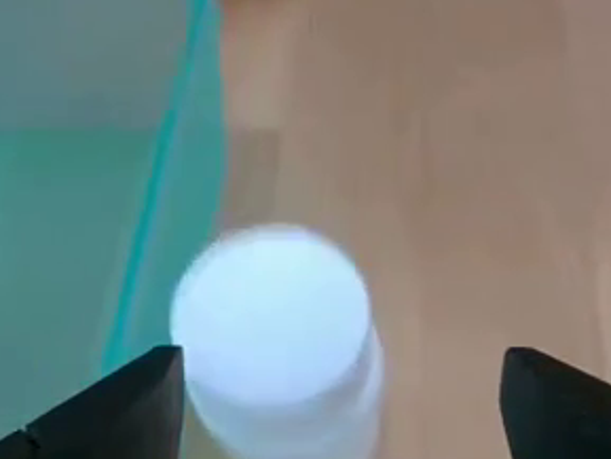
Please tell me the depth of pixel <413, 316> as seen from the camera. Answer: 19.5 cm
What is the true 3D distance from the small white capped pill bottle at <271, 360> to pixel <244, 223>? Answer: 9.8 cm
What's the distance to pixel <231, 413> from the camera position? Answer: 12.5 cm
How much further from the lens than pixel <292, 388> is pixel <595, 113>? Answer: 10.8 cm
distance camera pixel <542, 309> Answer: 19.3 cm
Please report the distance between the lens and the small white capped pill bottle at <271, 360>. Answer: 12.1 cm
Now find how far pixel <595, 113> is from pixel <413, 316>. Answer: 9.4 cm
